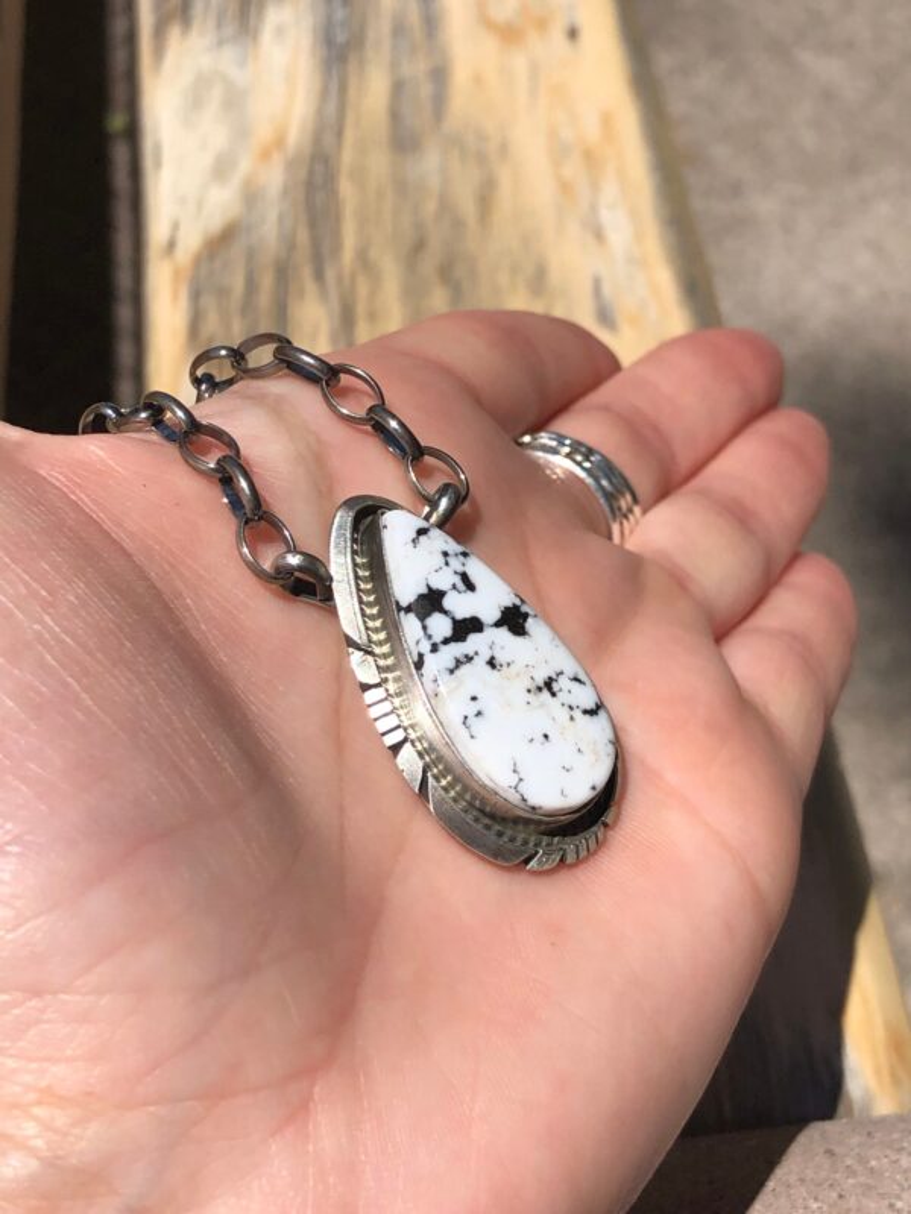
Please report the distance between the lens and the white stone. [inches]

8.6

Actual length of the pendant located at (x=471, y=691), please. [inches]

1.9

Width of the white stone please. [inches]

0.7

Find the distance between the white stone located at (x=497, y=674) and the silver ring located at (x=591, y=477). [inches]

2.3

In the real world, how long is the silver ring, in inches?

0.8

